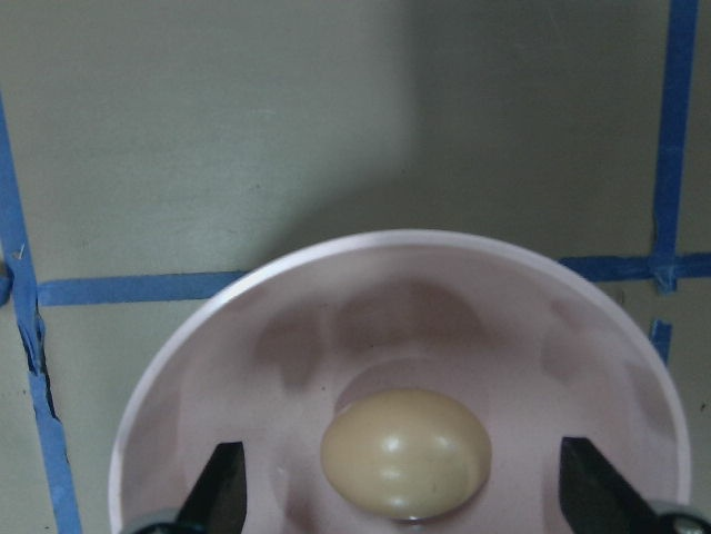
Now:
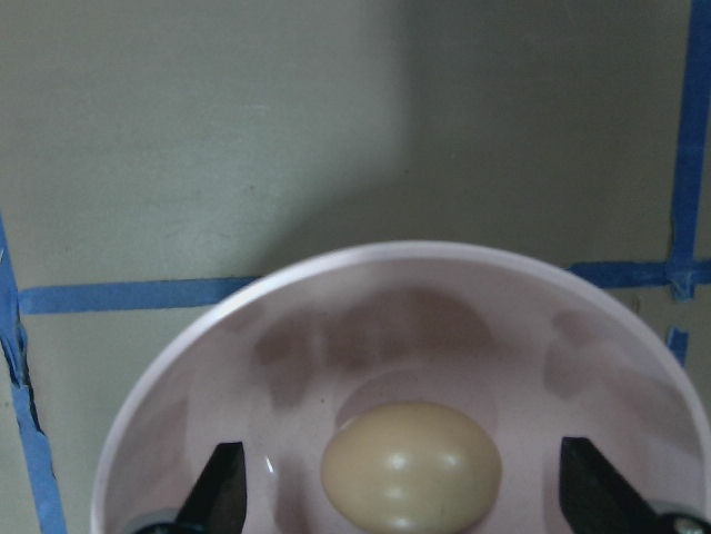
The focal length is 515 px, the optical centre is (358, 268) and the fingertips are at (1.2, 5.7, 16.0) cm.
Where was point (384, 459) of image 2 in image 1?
[380, 440]
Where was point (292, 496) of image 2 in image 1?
[294, 479]
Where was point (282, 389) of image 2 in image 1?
[285, 377]
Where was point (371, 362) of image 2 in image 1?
[370, 351]
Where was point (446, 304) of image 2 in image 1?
[441, 294]
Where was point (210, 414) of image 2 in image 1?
[216, 399]
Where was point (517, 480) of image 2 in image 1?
[508, 464]
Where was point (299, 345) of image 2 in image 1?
[301, 334]
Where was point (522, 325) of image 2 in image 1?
[511, 313]
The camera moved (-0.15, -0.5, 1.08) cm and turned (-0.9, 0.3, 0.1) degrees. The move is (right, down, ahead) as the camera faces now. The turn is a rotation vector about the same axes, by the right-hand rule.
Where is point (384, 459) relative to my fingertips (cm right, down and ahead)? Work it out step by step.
Same point in image 1: (380, 440)
Lens distortion: small
Corrected for the turn = (380, 440) rotated by (0.9, -0.3, -0.1) degrees = (377, 431)
Disparity in y = 431 - 459 = -28 px
Pixels from centre = 431 - 268 = 163 px
Depth = (focal length * move down - pixels from centre * move ahead) / disparity = (515 * (-0.5) - 163 * 1.08) / (-28) = (-257.5 - 176.04) / (-28) = -433.54 / (-28) = 15.5 cm
Right of the camera = (x - centre x) * depth / focal length = (384 - 358) * 15.5 / 515 = 0.8 cm
Down from the camera = (y - centre y) * depth / focal length = (459 - 268) * 15.5 / 515 = 5.7 cm
From the fingertips = (right, down, depth) - fingertips = (0.8, 5.7, 15.5) - (1.2, 5.7, 16.0) = (-0.4, 0.0, -0.5) cm
Would closing now pinch that exact spot? yes
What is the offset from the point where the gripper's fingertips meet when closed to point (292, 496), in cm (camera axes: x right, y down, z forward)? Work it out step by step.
Same point in image 1: (294, 479)
Lens distortion: small
Corrected for the turn = (294, 479) rotated by (0.9, -0.3, -0.1) degrees = (292, 470)
Disparity in y = 470 - 496 = -26 px
Pixels from centre = 470 - 268 = 202 px
Depth = (focal length * move down - pixels from centre * move ahead) / disparity = (515 * (-0.5) - 202 * 1.08) / (-26) = (-257.5 - 218.16) / (-26) = -475.66 / (-26) = 18.3 cm
Right of the camera = (x - centre x) * depth / focal length = (292 - 358) * 18.3 / 515 = -2.3 cm
Down from the camera = (y - centre y) * depth / focal length = (496 - 268) * 18.3 / 515 = 8.1 cm
From the fingertips = (right, down, depth) - fingertips = (-2.3, 8.1, 18.3) - (1.2, 5.7, 16.0) = (-3.5, 2.4, 2.3) cm
Would closing now pinch that exact spot? no
